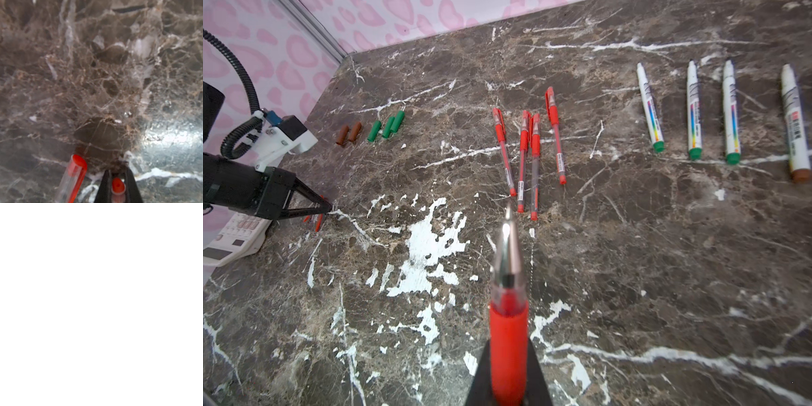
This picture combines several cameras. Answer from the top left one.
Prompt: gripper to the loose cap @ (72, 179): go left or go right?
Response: left

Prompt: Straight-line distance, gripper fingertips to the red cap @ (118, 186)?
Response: 7mm

